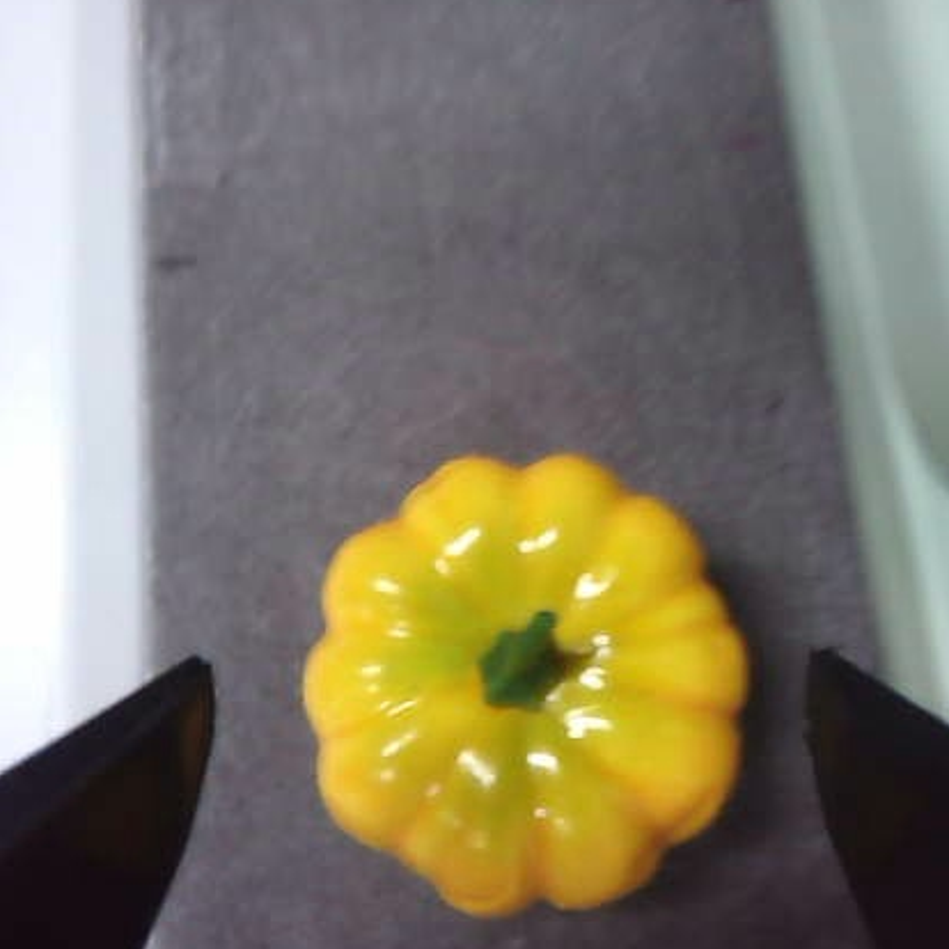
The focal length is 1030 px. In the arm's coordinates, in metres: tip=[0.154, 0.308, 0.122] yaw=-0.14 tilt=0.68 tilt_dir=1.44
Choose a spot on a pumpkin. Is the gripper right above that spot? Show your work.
Pumpkin: at (528, 679)
Going straight down, the gripper lands at: (513, 709)
Error right in the image: about 0.002 m
Error up in the image: about 0.005 m
Image right, in the arm's axes = (cos(yaw), sin(yaw)) = (cos(-0.14), sin(-0.14)) = (0.990, -0.140)
Image up, in the arm's axes = (-sin(yaw), cos(yaw)) = (0.140, 0.990)
Move = error right * image right + error up * image up = 0.002 * (0.990, -0.140) + 0.005 * (0.140, 0.990) = (0.003, 0.005) m
New position = tip + move = (0.154, 0.308) + (0.003, 0.005) = (0.157, 0.313) m
Length of the move = sqrt(0.003^2 + 0.005^2) = 0.006 m
Lined up (within 0.02 m)? 0.006 < 0.02, so yes
